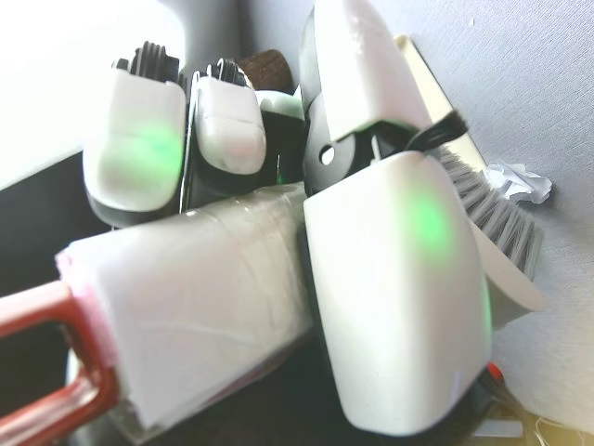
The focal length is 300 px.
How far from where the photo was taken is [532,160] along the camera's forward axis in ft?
0.569

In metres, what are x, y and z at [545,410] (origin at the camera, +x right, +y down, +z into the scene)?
(0.263, 0.182, 0.296)

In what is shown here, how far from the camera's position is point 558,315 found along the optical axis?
22.4cm

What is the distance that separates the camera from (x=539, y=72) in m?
0.144

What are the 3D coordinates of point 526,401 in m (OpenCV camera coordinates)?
(0.258, 0.184, 0.317)

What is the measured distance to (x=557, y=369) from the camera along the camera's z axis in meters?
0.254

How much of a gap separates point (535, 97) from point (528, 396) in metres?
0.321

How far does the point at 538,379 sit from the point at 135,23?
1.786ft

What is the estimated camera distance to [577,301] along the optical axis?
0.666 feet

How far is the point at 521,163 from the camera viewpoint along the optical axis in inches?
7.11

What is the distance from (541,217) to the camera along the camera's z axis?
190 millimetres

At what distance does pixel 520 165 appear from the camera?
0.594 feet

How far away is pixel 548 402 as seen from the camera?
28.6 centimetres

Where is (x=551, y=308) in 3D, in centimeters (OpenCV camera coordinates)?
(20.2, 5.5, 22.6)
